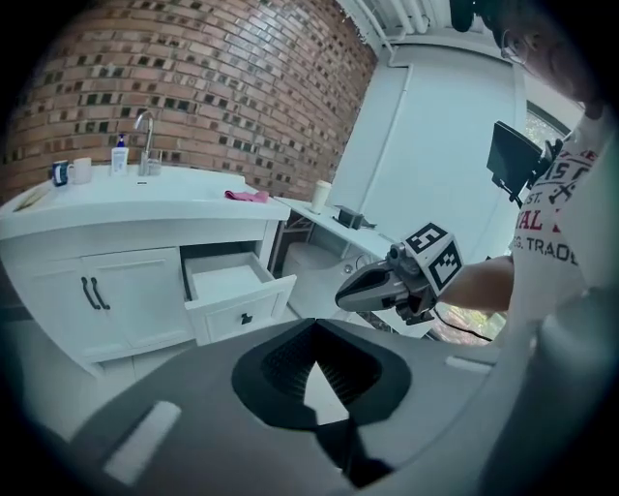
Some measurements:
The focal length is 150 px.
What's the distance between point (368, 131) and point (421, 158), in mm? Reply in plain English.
approx 598 millimeters
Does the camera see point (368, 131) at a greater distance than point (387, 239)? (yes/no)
yes
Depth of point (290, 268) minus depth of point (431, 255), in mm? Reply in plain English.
It's 955 millimeters farther away.
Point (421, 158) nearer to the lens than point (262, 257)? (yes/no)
no
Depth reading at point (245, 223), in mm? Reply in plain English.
Looks like 475 millimeters.
